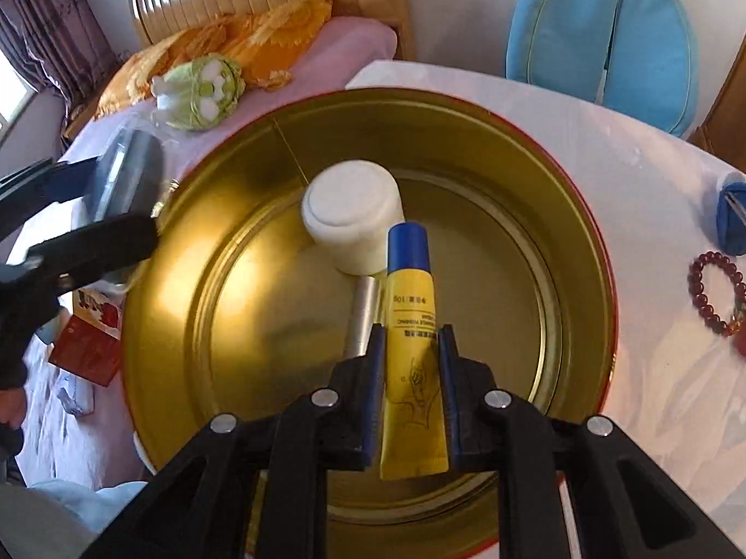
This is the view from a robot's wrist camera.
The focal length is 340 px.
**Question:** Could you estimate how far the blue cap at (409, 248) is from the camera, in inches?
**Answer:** 5.4 in

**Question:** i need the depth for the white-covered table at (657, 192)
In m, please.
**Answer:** 0.237 m

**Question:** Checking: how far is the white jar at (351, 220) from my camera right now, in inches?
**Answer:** 7.0 in

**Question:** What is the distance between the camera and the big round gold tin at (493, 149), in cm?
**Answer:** 19.3 cm

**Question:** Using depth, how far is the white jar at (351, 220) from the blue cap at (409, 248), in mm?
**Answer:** 55 mm

